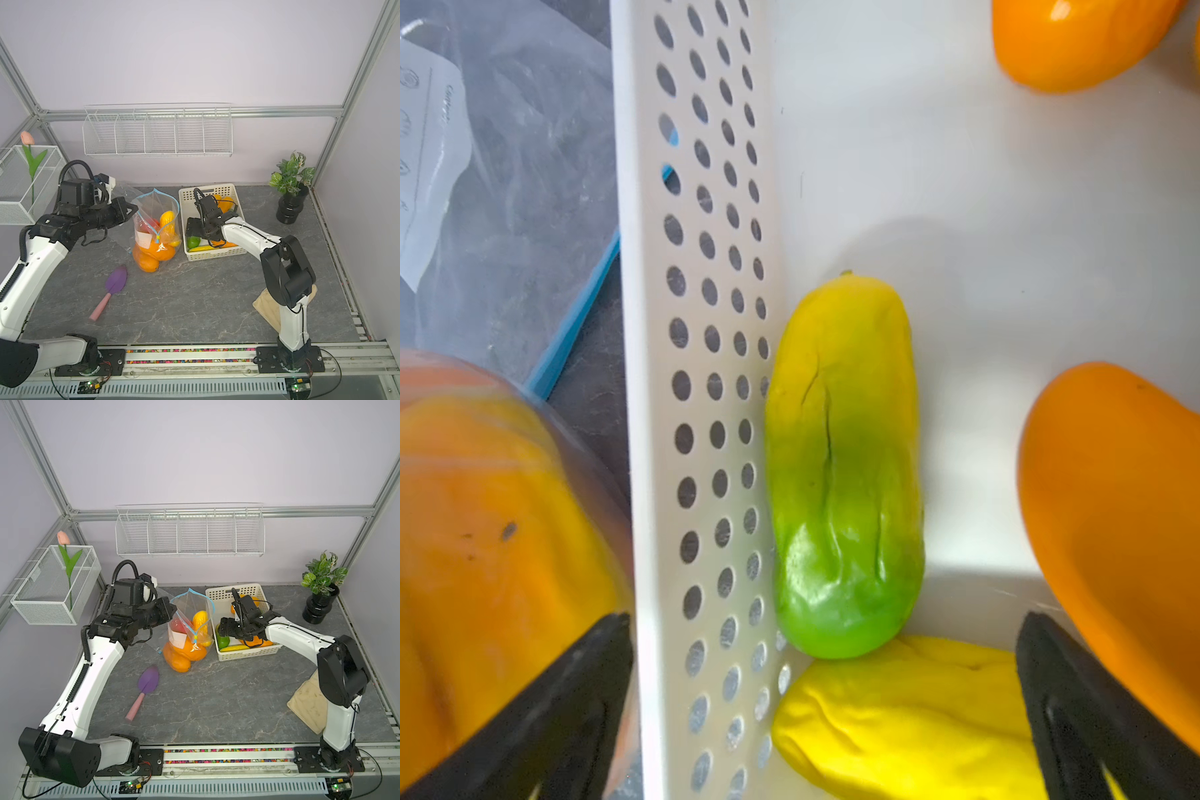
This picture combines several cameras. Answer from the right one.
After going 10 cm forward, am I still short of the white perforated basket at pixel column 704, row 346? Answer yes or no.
no
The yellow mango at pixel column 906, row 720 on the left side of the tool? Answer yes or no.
no
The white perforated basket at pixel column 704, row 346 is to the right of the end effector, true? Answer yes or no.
no
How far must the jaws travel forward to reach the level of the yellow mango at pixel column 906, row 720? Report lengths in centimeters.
Around 1.5 cm to go.
